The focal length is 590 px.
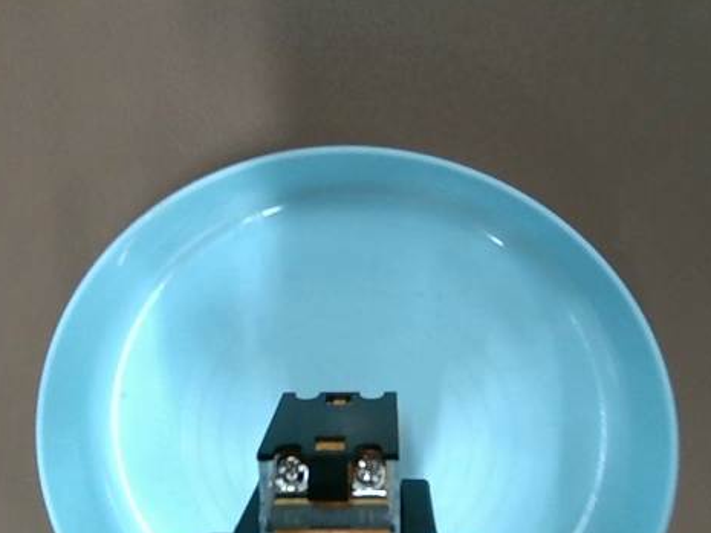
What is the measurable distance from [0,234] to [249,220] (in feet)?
0.260

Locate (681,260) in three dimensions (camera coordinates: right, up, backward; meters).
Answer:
(0.095, 0.002, -0.169)

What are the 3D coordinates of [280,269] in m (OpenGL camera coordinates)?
(-0.021, -0.001, -0.172)

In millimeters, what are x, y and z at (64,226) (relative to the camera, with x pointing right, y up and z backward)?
(-87, 12, -182)

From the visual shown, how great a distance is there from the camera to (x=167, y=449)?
0.184 meters

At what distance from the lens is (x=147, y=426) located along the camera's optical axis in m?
0.182

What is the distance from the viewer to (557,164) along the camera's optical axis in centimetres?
16.7

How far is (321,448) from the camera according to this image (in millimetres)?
116

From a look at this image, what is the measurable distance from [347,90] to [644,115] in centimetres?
8.3

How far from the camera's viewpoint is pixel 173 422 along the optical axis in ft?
0.599

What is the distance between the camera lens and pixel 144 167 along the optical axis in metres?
0.177

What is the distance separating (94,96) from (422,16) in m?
0.095

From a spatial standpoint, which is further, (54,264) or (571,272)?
(54,264)

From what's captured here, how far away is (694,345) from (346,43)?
0.135 meters

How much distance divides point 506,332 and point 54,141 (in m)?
0.143

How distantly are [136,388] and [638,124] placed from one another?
16.5cm

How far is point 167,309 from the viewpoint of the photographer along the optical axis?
176 millimetres

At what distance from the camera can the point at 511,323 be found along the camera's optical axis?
0.556 ft

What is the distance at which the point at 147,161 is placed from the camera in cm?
17.7

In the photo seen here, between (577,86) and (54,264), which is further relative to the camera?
(54,264)
